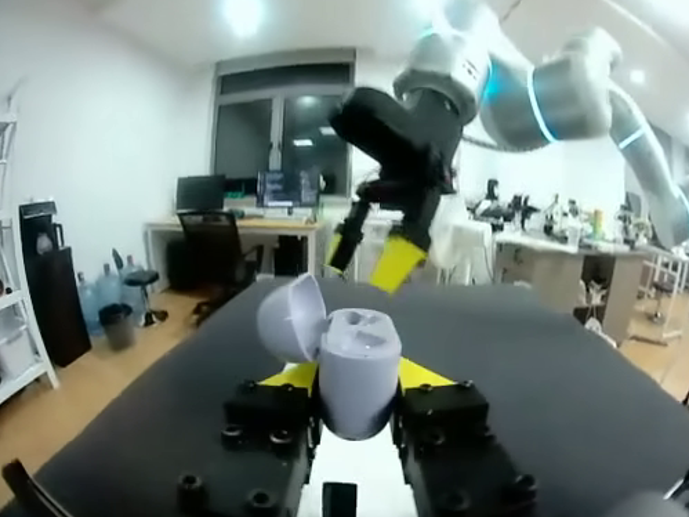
**Figure out whether the spot at 119,212 or the spot at 257,42 is nearer the camera.**
It's the spot at 119,212.

**The spot at 470,38 or the spot at 526,232: which one is farther away from the camera?**
I'd go with the spot at 526,232.

**Which one is more distant from the lens: the spot at 280,138 or the spot at 562,238?**
I'd go with the spot at 280,138.

**What's the z-distance of the spot at 211,290 from the camera?**
It's about 2.72 meters away.

**How much is the distance from the spot at 280,138 to the spot at 526,232?**
About 2.57 meters, straight-line.

